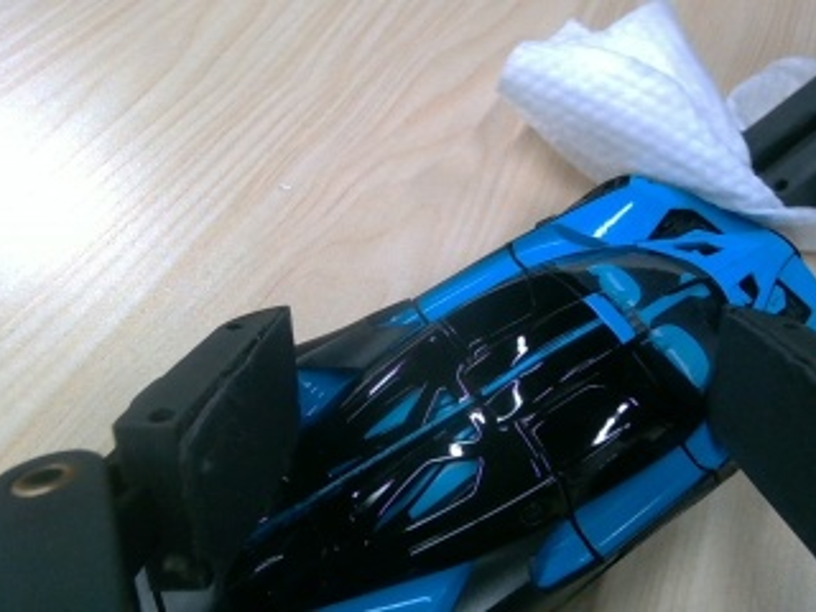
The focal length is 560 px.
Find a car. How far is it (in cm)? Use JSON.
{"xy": [508, 444], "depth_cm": 8.9}
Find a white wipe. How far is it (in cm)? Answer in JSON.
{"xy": [610, 87], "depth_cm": 12.7}
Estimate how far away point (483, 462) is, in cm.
8.8
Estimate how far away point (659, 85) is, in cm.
12.6
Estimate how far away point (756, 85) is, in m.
0.17
